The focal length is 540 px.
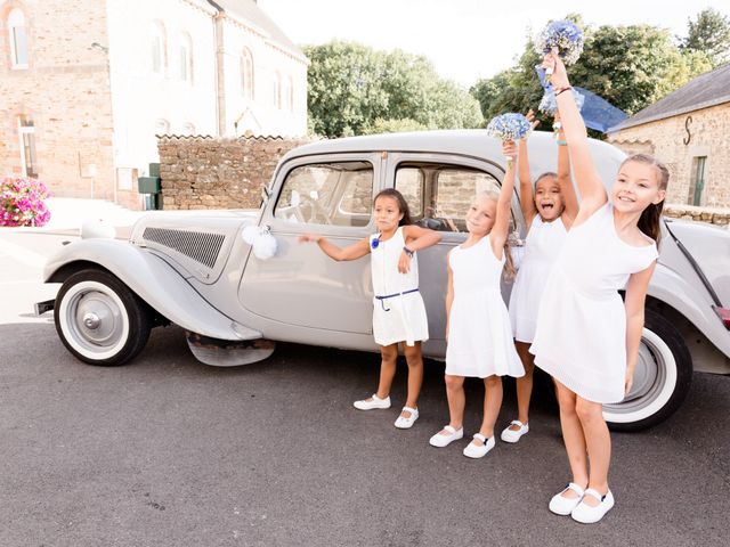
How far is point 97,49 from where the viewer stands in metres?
19.8

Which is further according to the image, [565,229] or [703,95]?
[703,95]

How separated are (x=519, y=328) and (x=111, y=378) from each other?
9.95 feet

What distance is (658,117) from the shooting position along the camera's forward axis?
19516mm

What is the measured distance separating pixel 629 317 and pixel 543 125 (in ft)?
118

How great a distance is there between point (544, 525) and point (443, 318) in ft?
4.66

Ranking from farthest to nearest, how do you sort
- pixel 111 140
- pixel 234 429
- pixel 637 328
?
pixel 111 140 → pixel 234 429 → pixel 637 328

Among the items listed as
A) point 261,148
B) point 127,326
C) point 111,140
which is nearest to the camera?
point 127,326

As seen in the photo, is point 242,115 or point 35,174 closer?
point 35,174

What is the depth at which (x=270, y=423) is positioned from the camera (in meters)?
3.43

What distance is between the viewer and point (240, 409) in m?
3.62

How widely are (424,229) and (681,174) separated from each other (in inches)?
749

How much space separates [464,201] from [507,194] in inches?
32.8

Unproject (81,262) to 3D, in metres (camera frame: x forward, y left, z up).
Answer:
(4.38, 2.32, 0.09)

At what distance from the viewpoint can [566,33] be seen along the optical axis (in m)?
2.34

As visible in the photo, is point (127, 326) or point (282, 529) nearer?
point (282, 529)

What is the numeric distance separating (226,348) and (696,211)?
745 cm

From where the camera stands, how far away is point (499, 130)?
2654 mm

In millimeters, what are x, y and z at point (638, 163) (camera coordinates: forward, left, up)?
(2133, -1089, 439)

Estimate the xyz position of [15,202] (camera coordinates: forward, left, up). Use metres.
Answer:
(13.68, 8.94, 1.82)

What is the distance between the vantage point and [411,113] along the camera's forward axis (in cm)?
5350

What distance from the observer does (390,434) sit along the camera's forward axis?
329 cm

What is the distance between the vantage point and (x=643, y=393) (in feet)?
10.8
